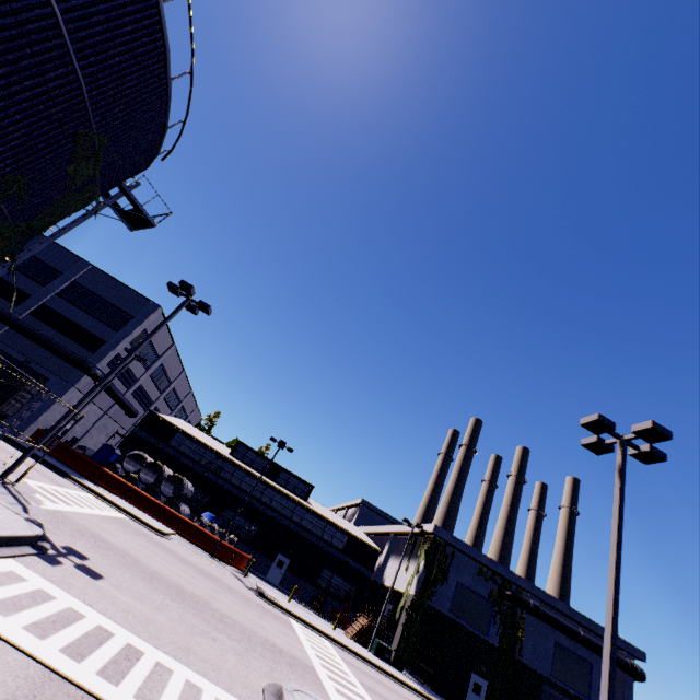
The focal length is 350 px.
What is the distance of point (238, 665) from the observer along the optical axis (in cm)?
951

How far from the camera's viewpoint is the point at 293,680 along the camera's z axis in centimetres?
1097

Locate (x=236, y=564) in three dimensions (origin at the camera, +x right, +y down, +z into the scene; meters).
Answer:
(-9.21, 17.49, 28.48)

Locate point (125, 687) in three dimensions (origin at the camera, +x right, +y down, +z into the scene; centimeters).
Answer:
(-366, 550, 570)

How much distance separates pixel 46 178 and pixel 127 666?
39.8ft

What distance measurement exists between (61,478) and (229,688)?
20817 millimetres

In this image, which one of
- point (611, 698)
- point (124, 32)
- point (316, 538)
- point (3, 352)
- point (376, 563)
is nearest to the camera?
point (611, 698)

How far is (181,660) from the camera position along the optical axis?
7.80m

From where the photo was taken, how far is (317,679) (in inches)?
498

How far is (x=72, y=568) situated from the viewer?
9172 mm

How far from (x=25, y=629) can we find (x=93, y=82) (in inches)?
481

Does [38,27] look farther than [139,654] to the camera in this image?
Yes

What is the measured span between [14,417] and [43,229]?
24.5 m

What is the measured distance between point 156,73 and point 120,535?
734 inches

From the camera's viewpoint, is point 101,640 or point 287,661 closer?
point 101,640

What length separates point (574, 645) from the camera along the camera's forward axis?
102 ft

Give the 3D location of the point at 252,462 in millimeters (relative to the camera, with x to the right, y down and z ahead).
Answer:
(-11817, 13533, 42250)

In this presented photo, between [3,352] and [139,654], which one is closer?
[139,654]

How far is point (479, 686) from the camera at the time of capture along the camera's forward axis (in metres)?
27.9

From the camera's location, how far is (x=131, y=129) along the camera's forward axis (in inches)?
451

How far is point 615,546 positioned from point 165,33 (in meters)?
18.9

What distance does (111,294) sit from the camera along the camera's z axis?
33.9 m

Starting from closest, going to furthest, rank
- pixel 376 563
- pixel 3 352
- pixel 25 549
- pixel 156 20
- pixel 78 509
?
pixel 25 549
pixel 156 20
pixel 78 509
pixel 3 352
pixel 376 563
